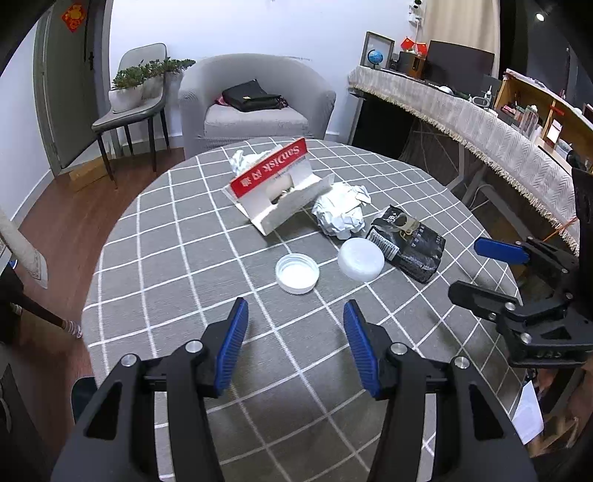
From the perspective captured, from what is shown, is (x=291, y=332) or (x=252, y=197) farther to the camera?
(x=252, y=197)

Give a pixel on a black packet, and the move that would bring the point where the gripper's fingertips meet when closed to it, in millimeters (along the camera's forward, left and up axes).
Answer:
[407, 244], offset (48, -98, 36)

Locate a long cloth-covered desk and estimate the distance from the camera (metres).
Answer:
(463, 115), 0.604 metres

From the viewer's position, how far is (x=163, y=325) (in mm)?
127

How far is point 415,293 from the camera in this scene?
172 mm

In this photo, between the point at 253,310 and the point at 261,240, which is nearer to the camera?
the point at 253,310

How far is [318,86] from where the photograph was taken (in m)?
0.864

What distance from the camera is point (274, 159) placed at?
0.174 meters

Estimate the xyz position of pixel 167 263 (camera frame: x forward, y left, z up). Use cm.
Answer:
(16.1, 10.1, -1.4)

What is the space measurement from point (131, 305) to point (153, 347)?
0.127ft

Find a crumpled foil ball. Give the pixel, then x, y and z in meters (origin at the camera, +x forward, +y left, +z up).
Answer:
(341, 213), at (0.183, -0.039, 0.026)

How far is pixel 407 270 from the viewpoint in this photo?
7.05 inches

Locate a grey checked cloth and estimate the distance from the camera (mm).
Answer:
(185, 259), 166 mm

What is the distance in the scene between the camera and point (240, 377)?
0.376 ft

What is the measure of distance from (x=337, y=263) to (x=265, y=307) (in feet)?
0.231

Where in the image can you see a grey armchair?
(255, 125)

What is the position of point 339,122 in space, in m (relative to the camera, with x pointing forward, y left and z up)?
(1.567, -0.353, 0.954)

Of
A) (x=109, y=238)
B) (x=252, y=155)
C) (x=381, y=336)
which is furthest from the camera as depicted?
(x=252, y=155)

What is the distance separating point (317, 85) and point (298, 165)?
96.3cm

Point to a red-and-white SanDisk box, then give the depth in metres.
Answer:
(274, 189), 0.193 metres

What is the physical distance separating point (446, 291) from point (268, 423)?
0.608 feet

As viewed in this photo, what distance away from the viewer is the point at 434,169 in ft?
4.100

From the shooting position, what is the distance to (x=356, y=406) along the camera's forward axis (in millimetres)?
108
